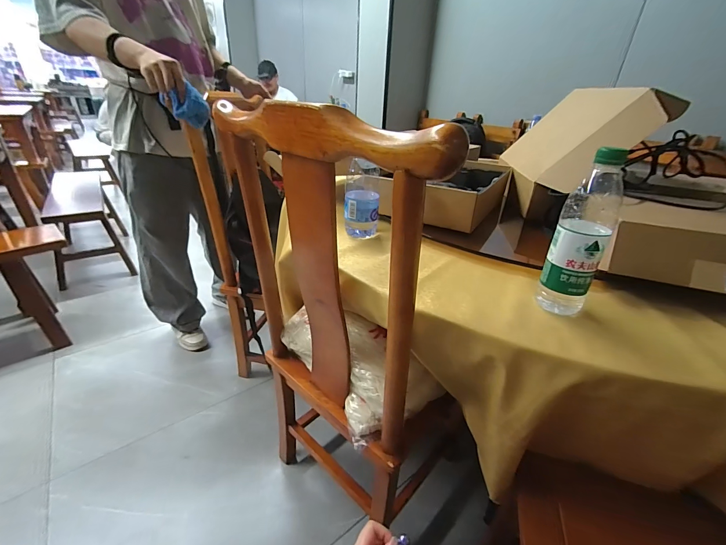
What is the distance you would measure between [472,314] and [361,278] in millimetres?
187

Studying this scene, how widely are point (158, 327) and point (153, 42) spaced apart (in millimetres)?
1159

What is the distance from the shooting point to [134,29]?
3.072ft

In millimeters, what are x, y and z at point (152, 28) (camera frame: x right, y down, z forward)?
(-593, -686, 929)

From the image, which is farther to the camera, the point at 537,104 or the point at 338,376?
the point at 537,104

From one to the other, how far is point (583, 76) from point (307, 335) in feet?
6.425

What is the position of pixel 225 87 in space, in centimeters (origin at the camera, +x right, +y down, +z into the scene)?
(-52.4, -70.5, 126.0)

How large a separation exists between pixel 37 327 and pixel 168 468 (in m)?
0.991

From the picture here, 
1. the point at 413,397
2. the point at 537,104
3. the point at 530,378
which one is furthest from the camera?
the point at 537,104

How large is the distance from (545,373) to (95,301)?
81.83 inches

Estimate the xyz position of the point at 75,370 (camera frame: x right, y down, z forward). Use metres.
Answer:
(-1.113, 0.381, 1.278)

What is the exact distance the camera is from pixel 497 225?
978mm

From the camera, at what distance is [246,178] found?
589mm

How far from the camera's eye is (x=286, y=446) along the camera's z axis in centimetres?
96.2

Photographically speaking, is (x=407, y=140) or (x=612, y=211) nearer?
(x=407, y=140)

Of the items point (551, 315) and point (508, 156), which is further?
point (508, 156)

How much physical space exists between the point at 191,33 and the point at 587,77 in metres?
1.827

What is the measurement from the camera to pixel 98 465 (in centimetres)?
97.9

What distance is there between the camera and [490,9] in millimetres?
1933

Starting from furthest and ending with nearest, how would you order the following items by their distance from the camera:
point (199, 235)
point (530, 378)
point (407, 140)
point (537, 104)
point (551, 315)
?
point (537, 104)
point (199, 235)
point (551, 315)
point (530, 378)
point (407, 140)

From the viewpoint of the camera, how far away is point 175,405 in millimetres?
1179

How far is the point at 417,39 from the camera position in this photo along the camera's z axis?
7.368 feet

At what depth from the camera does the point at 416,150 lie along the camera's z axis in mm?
318
